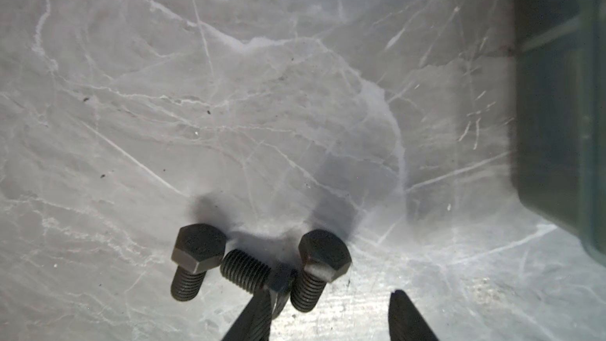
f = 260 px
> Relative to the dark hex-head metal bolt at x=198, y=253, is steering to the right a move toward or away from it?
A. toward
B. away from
B
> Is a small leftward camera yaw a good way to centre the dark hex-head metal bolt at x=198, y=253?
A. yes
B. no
A
